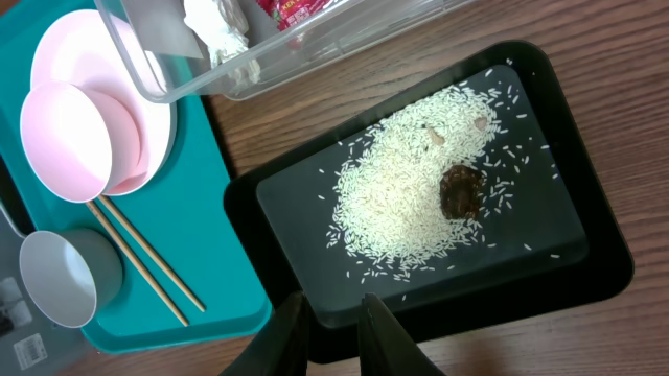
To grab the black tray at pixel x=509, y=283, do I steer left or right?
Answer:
Right
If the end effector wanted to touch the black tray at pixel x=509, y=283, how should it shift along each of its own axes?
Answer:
5.7 in to the right / 4.6 in down / 5.9 in forward
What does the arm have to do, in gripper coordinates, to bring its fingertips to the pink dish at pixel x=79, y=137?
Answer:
11.1 in to the left / 1.4 in down / 11.4 in forward
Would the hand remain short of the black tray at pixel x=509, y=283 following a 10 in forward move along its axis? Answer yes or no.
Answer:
No
